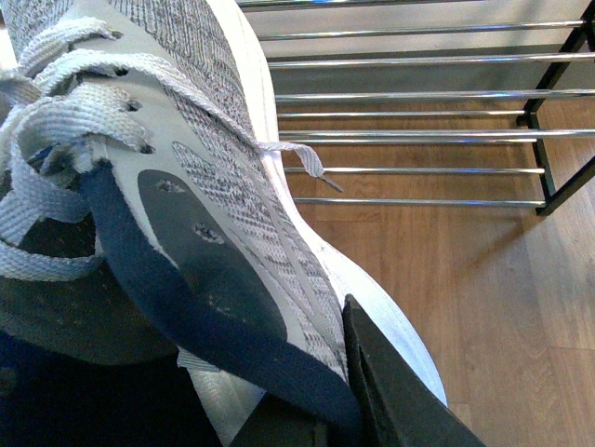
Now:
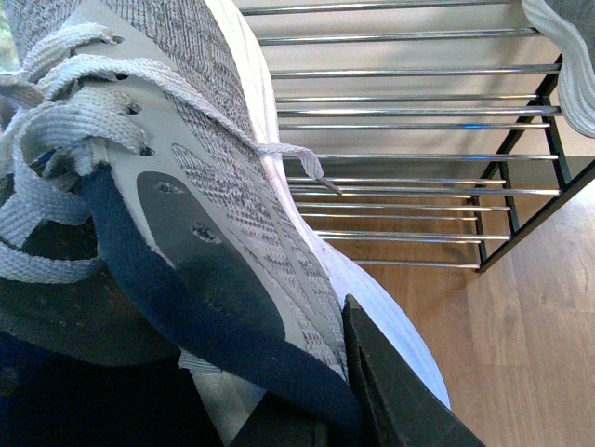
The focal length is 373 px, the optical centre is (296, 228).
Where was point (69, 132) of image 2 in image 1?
moved
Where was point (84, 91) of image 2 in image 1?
moved
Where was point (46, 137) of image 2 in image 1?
moved
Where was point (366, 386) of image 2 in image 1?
on the gripper
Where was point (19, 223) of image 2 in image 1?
moved
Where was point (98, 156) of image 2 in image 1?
moved
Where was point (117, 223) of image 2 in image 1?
on the gripper
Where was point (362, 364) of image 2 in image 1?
on the gripper
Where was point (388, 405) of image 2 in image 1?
on the gripper
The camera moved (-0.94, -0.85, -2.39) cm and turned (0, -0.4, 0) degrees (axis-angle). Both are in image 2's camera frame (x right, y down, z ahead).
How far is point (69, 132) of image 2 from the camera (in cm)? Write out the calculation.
Match in image 1: it moved, so can't triangulate
Estimated depth ≈ 6.7 cm
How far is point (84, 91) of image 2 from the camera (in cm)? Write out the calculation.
Match in image 1: it moved, so can't triangulate
Estimated depth ≈ 7.1 cm
